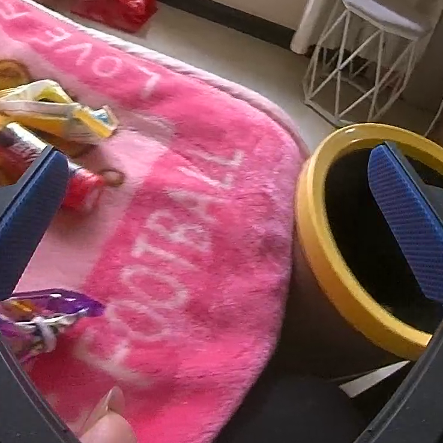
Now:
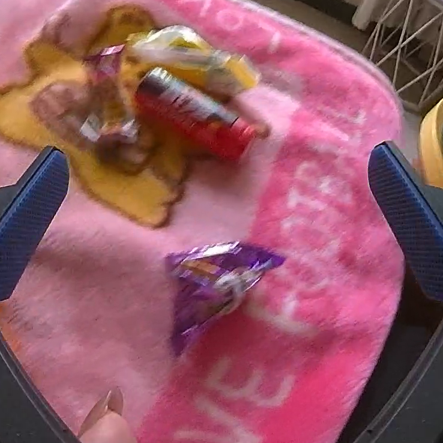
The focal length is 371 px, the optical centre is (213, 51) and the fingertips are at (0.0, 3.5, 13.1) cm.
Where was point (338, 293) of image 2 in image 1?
[182, 344]
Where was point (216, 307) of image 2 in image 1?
[28, 346]
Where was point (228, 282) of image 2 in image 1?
[36, 324]
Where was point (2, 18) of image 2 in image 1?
out of view
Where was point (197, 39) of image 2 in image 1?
[59, 90]
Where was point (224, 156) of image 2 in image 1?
[67, 205]
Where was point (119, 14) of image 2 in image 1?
out of view
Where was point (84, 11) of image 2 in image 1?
out of view
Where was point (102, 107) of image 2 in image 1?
out of view
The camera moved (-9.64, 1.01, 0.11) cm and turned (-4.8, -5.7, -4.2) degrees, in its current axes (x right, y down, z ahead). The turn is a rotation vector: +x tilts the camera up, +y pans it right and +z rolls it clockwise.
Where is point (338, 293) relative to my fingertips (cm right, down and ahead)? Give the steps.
Match in image 1: (182, 344)
Lens distortion: too large to triangulate
Depth ≈ 19.5 cm
Right of the camera ≈ 8.2 cm
Down from the camera ≈ 15.9 cm
From the fingertips = (right, down, depth) - fingertips = (8.2, 15.9, 19.5) - (0.0, 3.5, 13.1) = (8.2, 12.4, 6.4) cm
If I closed now, would that point be between the fingertips? no
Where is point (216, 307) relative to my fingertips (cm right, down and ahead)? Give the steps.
Match in image 1: (28, 346)
Lens distortion: too large to triangulate
Depth ≈ 15.1 cm
Right of the camera ≈ 0.1 cm
Down from the camera ≈ 12.6 cm
From the fingertips = (right, down, depth) - fingertips = (0.1, 12.6, 15.1) - (0.0, 3.5, 13.1) = (0.1, 9.1, 2.0) cm
If I closed now, would that point be between the fingertips? no
